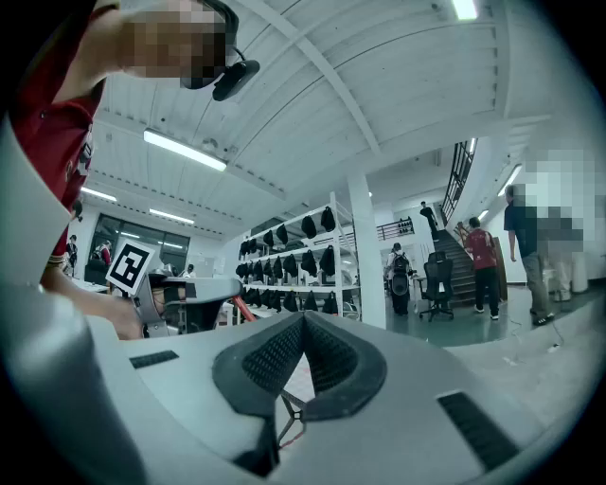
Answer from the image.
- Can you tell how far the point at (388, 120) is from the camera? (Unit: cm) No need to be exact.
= 132
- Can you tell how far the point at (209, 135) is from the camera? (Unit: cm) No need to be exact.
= 149
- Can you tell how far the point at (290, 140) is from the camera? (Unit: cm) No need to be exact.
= 172
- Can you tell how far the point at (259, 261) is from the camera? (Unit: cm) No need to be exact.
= 210
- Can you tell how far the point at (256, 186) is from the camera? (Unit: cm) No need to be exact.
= 237
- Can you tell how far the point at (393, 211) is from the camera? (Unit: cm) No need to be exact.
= 647
